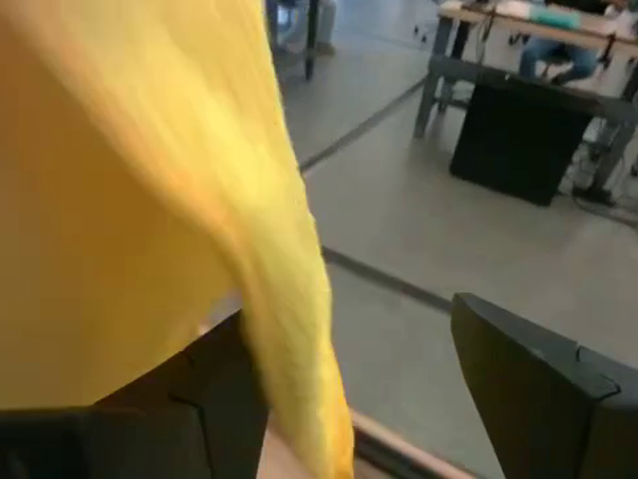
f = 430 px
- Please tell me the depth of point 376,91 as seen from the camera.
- 348.3 cm
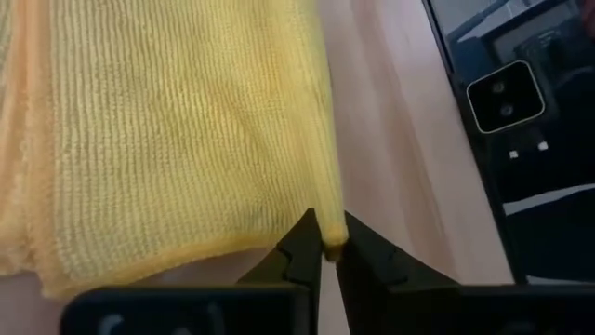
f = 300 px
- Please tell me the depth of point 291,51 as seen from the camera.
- 13.3 cm
